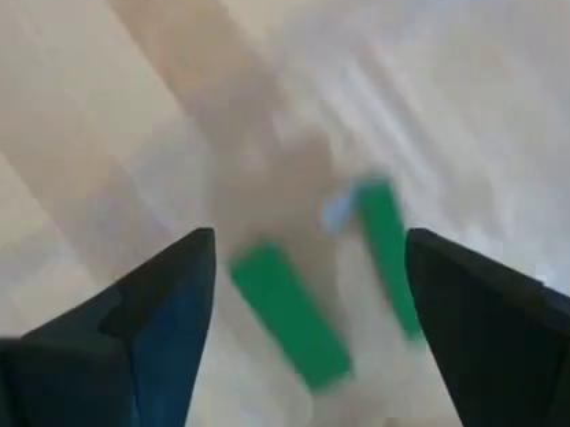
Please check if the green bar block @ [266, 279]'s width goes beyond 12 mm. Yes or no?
Yes
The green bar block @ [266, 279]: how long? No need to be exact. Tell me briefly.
The object referred to as the green bar block @ [266, 279] is roughly 75 mm long.
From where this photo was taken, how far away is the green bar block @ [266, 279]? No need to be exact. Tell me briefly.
The distance from the camera to the green bar block @ [266, 279] is 214 mm.
